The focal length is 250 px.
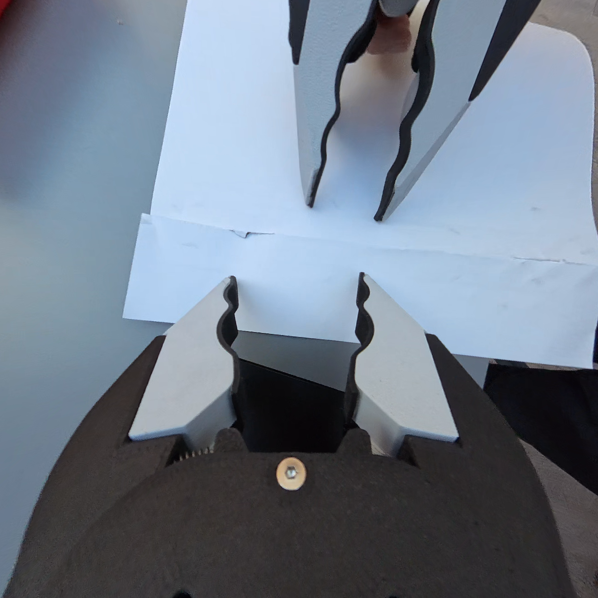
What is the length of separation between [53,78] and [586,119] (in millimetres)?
362

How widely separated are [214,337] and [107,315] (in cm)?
10.4

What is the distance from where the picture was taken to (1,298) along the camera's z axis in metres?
0.149

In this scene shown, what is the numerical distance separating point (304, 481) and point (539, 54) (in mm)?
300

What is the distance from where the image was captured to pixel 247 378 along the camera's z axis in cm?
14.8

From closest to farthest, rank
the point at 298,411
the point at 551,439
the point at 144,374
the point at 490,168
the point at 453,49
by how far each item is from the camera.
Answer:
1. the point at 144,374
2. the point at 453,49
3. the point at 298,411
4. the point at 490,168
5. the point at 551,439

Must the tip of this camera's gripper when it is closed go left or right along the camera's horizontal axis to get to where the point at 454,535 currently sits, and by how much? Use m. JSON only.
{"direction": "right", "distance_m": 0.027}

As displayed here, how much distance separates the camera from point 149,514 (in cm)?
4.5

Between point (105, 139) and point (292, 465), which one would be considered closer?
point (292, 465)

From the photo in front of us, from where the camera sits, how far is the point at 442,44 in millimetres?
103

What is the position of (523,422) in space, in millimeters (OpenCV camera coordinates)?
(273, 150, 305)

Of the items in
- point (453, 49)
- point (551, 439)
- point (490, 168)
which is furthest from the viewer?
point (551, 439)

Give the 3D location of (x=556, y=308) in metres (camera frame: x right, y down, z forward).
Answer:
(0.161, 0.006, 0.157)

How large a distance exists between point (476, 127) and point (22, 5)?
0.319 meters

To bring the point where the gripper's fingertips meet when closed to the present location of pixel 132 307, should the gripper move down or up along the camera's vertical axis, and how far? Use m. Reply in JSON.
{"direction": "down", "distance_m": 0.020}

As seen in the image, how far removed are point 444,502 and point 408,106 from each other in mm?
183

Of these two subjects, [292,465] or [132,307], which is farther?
[132,307]

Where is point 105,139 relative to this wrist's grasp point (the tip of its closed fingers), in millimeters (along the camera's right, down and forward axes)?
(-125, -89, 9)

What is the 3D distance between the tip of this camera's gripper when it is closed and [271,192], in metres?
0.058

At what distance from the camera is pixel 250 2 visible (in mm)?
176

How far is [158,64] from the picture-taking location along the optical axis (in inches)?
6.65

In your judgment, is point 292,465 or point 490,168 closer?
point 292,465

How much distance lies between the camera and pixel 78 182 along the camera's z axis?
0.520ft

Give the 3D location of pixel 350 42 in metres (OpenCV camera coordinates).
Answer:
(0.022, -0.110, 0.108)

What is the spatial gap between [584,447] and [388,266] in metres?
0.295

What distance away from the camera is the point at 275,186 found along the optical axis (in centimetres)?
16.2

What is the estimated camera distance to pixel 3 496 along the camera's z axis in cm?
13.7
